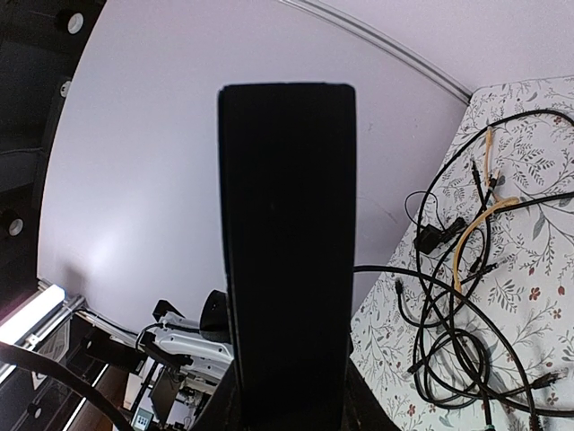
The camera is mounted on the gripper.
Prompt: So which is further, point 67,140 or point 517,381?
Response: Point 67,140.

Prompt: closer one? point 165,182 / point 509,124
Response: Point 509,124.

Prompt: How far is it from point 330,317 over to point 407,282?
Response: Around 562 mm.

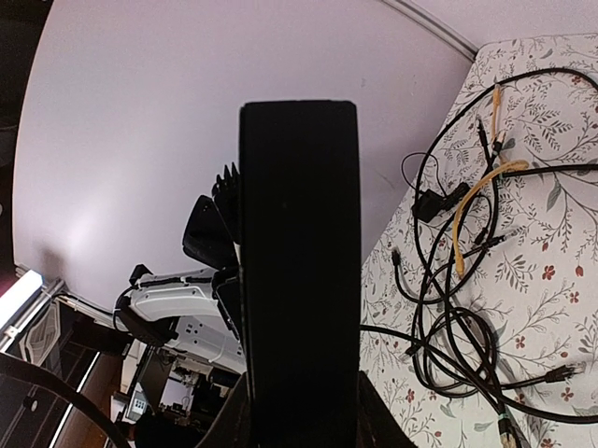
Prompt: So which is further, point 412,98 or point 302,437?
Response: Point 412,98.

Prompt: closer one? point 442,252 / point 79,376
Response: Point 442,252.

Prompt: How far is it from point 392,241 over to point 355,253?
Response: Around 576 mm.

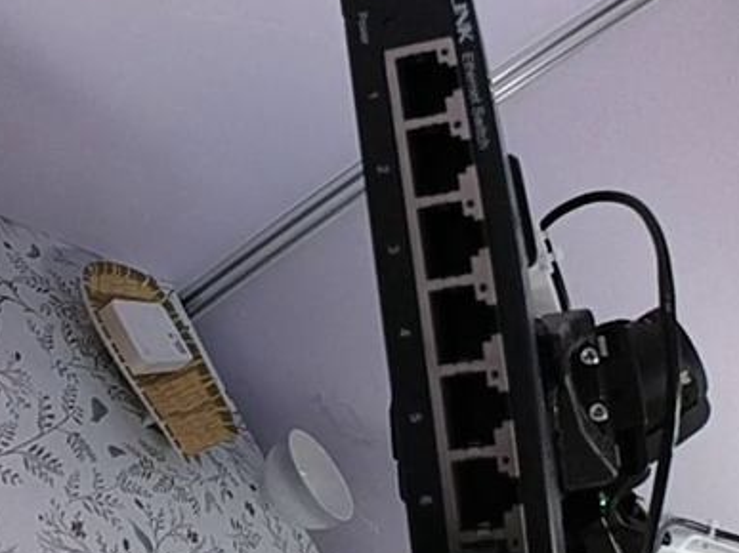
Prompt: So which is further, point 506,489 or point 323,100?
Response: Point 323,100.

Prompt: closer one? point 619,466 / point 281,90
Response: Point 619,466.

Prompt: How far is it from point 506,489 over to point 323,100?
Response: Around 623 mm.

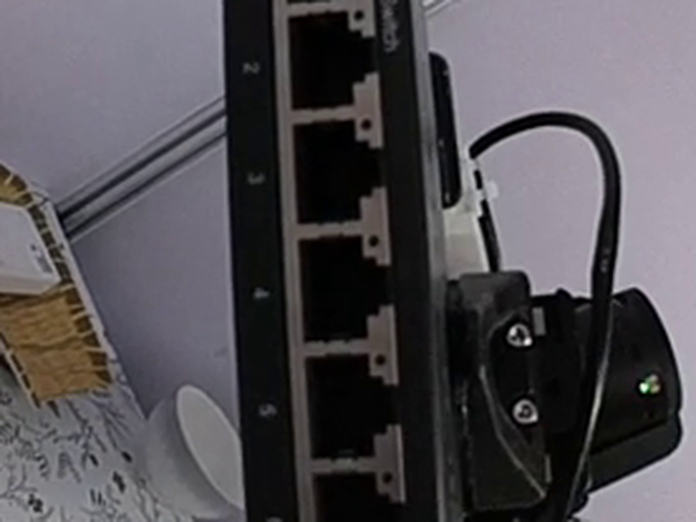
Prompt: So which is further, point 361,218 or point 508,404?
Response: Point 508,404.

Prompt: closer one? point 616,490 / point 313,235
Response: Point 313,235.

Prompt: How far is it from point 192,432 over to point 694,493?
Response: Around 441 mm.

